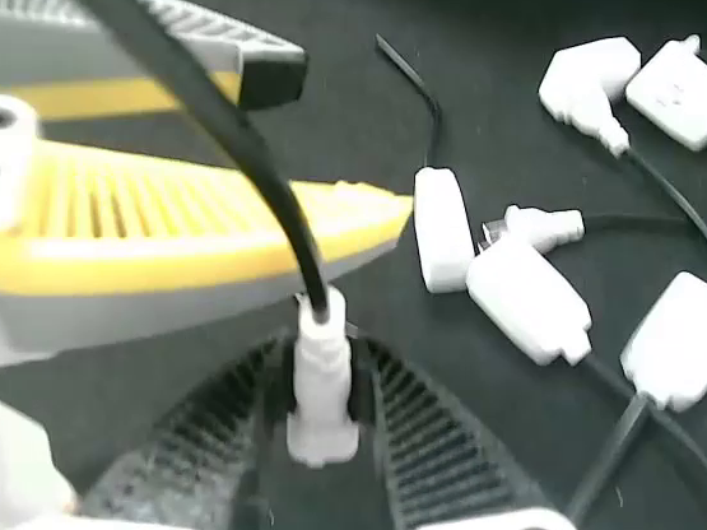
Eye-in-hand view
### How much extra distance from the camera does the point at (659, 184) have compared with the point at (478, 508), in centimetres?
Approximately 22.2 centimeters.

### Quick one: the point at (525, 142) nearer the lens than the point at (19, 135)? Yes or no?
No.

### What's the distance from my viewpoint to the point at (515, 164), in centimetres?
Approximately 31.7 centimeters.

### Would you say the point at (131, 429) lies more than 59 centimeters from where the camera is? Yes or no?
No.

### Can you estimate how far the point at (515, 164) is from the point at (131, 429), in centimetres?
Approximately 23.3 centimeters.

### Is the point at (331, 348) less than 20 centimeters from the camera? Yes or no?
Yes.

